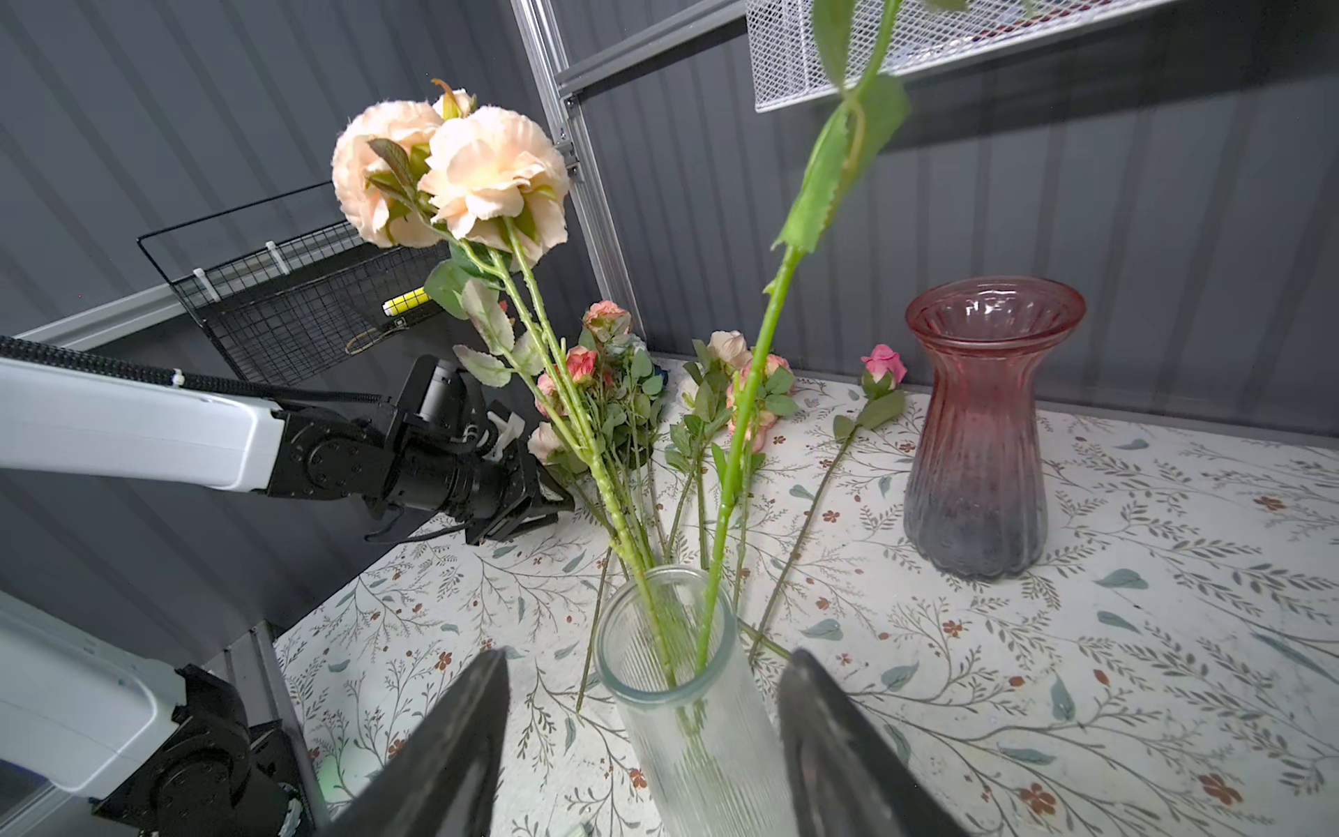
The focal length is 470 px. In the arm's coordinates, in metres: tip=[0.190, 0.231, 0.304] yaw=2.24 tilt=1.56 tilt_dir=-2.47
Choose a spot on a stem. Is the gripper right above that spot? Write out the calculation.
Stem: pixel (806, 524)
Going straight down, the gripper lands: below the image
Error right in the image ≈ 0.102 m
Error up in the image ≈ 0.311 m
Image right, in the arm's axes = (cos(yaw), sin(yaw)) = (cos(2.24), sin(2.24)) = (-0.620, 0.784)
Image up, in the arm's axes = (-sin(yaw), cos(yaw)) = (-0.784, -0.620)
Move = error right × image right + error up × image up = 0.102 × (-0.620, 0.784) + 0.311 × (-0.784, -0.620) = (-0.307, -0.113) m
New position = tip + move = (0.190, 0.231) + (-0.307, -0.113) = (-0.117, 0.118) m
Length of the move = √((-0.307)² + (-0.113)²) = 0.327 m
Lined up (within 0.02 m)? 0.327 ≥ 0.02, so no
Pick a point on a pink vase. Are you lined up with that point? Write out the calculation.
Pink vase: pixel (987, 323)
Going straight down, the gripper lands: below the image
Error right in the image ≈ 0.245 m
Error up in the image ≈ 0.271 m
Image right, in the arm's axes = (cos(yaw), sin(yaw)) = (cos(2.24), sin(2.24)) = (-0.620, 0.784)
Image up, in the arm's axes = (-sin(yaw), cos(yaw)) = (-0.784, -0.620)
Move = error right × image right + error up × image up = 0.245 × (-0.620, 0.784) + 0.271 × (-0.784, -0.620) = (-0.364, 0.024) m
New position = tip + move = (0.190, 0.231) + (-0.364, 0.024) = (-0.174, 0.255) m
Length of the move = √((-0.364)² + 0.024²) = 0.365 m
Lined up (within 0.02 m)? 0.365 ≥ 0.02, so no
